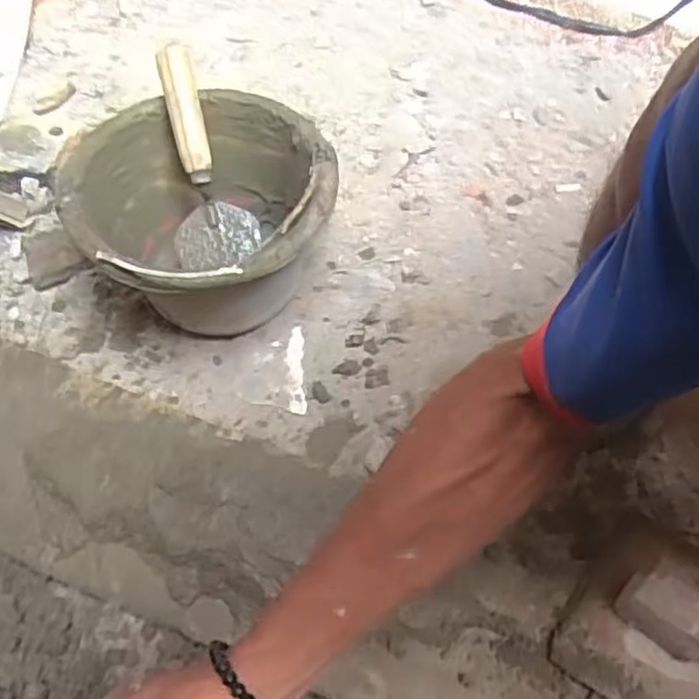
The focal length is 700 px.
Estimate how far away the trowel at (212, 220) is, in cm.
69.8
